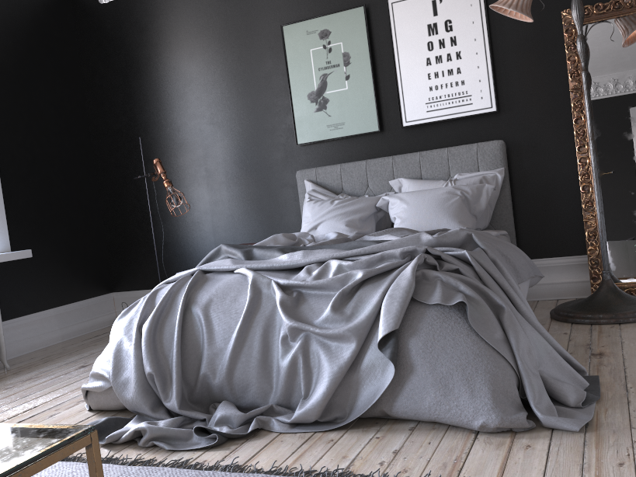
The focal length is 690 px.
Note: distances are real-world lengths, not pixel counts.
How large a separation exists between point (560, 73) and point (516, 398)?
3332 millimetres

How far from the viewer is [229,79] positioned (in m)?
6.41

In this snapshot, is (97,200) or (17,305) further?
(97,200)

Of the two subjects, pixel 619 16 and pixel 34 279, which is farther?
pixel 34 279

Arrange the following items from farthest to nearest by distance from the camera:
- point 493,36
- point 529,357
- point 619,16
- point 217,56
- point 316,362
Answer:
point 217,56, point 493,36, point 619,16, point 316,362, point 529,357

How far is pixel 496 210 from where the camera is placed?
5.46 m

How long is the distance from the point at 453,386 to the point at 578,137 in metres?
3.06

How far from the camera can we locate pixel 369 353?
10.1ft

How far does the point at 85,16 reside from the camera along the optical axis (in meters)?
6.95

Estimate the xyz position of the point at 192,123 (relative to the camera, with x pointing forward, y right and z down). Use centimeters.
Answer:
(660, -121, -111)

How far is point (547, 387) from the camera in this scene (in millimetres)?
3023

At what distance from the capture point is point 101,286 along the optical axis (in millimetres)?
7011

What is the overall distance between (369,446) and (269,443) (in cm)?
46

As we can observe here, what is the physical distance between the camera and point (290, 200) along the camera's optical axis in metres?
6.30

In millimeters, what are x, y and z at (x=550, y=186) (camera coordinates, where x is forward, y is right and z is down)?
(5455, 1809, -409)

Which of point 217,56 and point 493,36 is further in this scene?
point 217,56

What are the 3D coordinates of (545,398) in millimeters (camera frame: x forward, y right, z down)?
(2885, 937, 658)

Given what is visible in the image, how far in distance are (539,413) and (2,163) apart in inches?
199

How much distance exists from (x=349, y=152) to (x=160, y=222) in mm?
2115

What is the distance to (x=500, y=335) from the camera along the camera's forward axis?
3006mm

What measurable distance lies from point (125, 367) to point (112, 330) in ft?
1.02

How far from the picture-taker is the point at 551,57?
211 inches

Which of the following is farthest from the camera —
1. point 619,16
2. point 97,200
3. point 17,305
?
point 97,200
